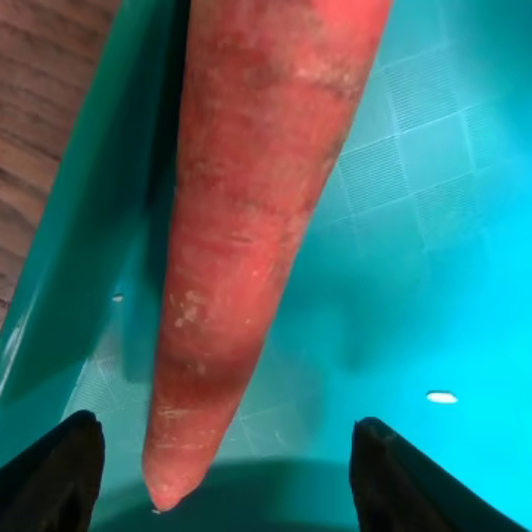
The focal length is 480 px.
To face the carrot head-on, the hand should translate 0.8 cm to the right and 7.0 cm up.
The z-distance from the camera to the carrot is 6.2 cm.
